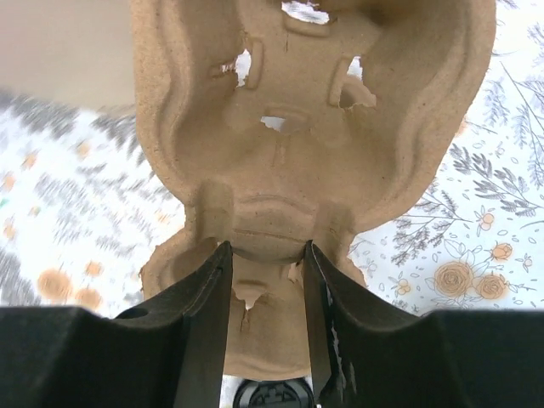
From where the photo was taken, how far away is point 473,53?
9.4 centimetres

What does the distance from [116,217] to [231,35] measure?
0.963 ft

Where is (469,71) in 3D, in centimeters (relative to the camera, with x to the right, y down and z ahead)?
(5.8, -4.0, 9.7)

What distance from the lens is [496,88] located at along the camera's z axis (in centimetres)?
31.5

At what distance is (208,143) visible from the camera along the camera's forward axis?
135 mm

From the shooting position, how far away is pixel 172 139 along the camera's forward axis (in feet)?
0.376

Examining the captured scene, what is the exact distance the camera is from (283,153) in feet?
0.475

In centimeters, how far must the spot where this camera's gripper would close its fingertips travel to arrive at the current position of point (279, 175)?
3.5

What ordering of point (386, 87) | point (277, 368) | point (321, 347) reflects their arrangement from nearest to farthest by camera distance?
point (321, 347) → point (386, 87) → point (277, 368)

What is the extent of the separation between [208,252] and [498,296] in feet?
1.122

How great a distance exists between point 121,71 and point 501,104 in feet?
1.229

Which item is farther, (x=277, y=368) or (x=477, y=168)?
(x=477, y=168)

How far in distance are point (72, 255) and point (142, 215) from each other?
97 mm

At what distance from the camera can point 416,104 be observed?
0.350ft

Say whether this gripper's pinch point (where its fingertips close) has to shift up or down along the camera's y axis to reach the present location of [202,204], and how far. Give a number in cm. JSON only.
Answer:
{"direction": "up", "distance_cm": 2.0}

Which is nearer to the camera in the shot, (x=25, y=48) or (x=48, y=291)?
(x=25, y=48)

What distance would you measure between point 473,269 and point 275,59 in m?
0.321

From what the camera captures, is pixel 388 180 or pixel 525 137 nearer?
pixel 388 180

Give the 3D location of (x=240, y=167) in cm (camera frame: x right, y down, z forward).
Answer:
(-1.3, -1.6, 13.7)

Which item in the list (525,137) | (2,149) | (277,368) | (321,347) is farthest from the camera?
(2,149)

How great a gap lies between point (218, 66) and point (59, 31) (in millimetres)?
314

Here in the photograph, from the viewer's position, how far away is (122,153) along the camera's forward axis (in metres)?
0.349

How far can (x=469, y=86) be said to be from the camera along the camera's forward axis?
3.88 inches

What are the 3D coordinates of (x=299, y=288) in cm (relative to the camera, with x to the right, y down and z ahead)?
(1.7, 4.9, 20.3)

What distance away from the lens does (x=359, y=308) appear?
0.079 metres

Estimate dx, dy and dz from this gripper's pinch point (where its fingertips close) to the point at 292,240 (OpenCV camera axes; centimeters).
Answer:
(1.0, -0.5, -1.1)

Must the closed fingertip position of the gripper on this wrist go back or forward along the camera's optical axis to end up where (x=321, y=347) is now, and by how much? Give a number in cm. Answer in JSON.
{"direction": "back", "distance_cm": 5.7}
